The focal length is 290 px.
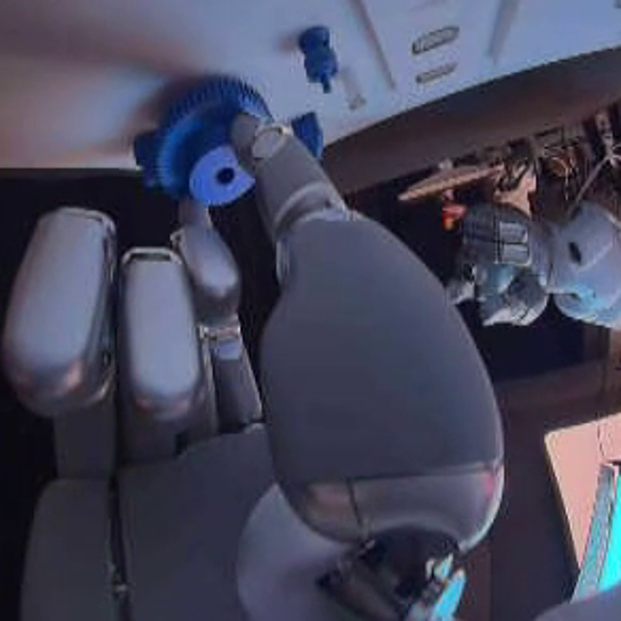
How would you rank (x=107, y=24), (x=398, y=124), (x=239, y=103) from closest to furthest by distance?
(x=107, y=24), (x=239, y=103), (x=398, y=124)

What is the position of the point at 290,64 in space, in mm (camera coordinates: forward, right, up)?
(113, -7, 91)

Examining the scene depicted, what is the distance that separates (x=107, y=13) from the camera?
48mm

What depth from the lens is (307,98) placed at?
0.15m

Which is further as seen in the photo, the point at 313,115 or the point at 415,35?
the point at 313,115

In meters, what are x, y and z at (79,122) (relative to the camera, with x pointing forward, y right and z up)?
(0.087, -0.101, 0.065)

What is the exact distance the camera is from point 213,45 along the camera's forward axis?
83 millimetres

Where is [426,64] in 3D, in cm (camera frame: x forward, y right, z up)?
(12.4, 6.7, 10.2)

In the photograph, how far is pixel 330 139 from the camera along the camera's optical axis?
0.24 m

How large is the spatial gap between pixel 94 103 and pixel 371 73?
14.3 centimetres

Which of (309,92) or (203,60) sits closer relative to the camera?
(203,60)

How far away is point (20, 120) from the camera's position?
0.06m

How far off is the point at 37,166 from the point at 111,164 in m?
0.05

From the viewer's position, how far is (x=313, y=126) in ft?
0.56

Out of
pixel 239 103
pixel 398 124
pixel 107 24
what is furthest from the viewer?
pixel 398 124

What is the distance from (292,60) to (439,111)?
185 millimetres

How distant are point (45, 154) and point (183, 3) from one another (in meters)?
0.10

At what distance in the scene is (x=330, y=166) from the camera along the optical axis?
34.8 centimetres

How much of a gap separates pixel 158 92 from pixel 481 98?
0.26 metres

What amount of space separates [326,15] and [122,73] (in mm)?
81

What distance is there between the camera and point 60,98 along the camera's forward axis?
0.221 ft

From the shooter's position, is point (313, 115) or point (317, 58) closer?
point (317, 58)

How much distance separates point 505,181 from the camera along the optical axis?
3.919 ft
